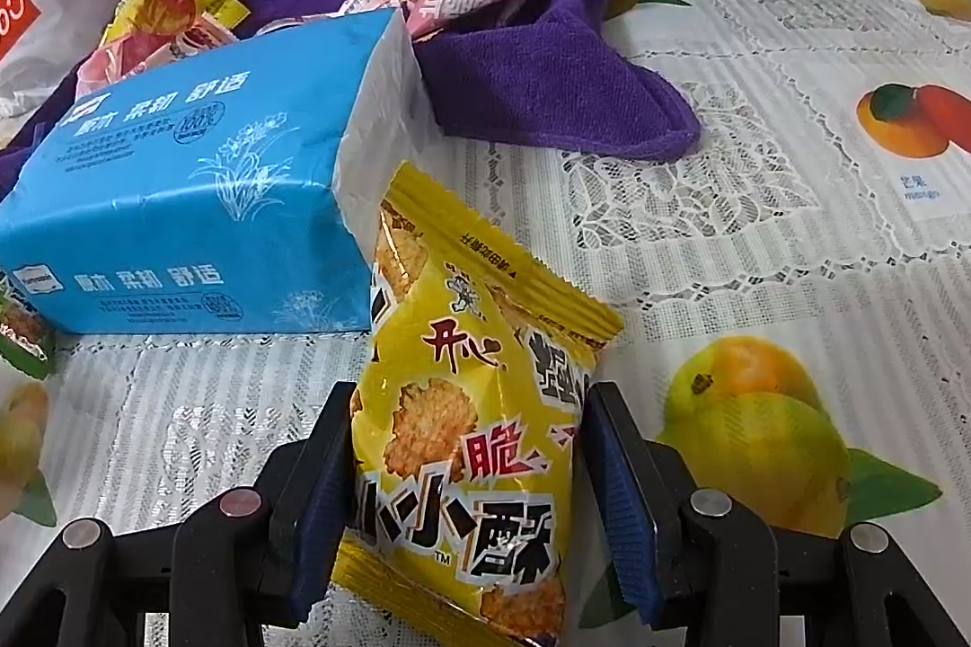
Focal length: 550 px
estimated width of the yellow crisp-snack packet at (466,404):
0.041 m
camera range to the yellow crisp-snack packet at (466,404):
0.090 m
